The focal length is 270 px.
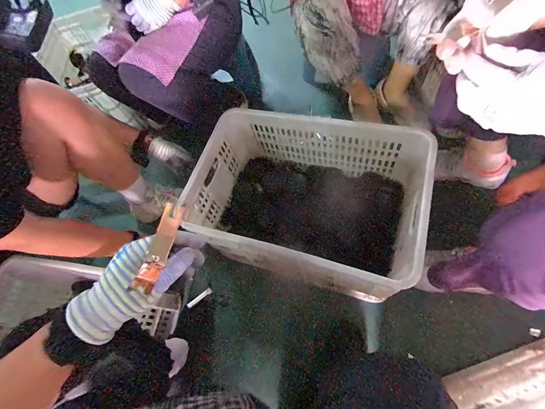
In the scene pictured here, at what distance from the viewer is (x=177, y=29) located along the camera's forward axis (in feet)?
2.578

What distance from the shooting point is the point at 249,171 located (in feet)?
2.782

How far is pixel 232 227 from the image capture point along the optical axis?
2.766 ft

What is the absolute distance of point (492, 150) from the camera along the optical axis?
28.31 inches

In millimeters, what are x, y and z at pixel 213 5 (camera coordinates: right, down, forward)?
(-171, -572, 774)

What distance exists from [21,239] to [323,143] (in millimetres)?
725

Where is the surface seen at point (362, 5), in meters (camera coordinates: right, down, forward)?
(0.252, -0.557, 0.755)

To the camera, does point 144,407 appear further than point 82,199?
No

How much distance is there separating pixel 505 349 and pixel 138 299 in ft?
2.691

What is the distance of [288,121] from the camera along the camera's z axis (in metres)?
0.716

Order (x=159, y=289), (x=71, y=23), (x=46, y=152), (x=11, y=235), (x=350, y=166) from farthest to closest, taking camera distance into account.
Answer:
(x=71, y=23) > (x=350, y=166) > (x=46, y=152) > (x=11, y=235) > (x=159, y=289)

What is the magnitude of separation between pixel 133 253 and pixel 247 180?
0.571 meters

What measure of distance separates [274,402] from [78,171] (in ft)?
2.568

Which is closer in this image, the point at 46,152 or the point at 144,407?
the point at 144,407

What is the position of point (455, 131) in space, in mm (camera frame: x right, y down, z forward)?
(516, -207, 761)

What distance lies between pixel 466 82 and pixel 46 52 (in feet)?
4.875

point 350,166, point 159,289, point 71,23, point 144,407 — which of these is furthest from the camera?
point 71,23

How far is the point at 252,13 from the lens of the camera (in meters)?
1.029

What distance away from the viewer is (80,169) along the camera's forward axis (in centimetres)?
74.5

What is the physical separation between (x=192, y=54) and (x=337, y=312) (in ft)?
2.859

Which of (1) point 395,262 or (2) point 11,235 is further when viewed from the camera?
(1) point 395,262

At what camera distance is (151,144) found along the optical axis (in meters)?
0.855

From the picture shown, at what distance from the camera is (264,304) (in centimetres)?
76.2
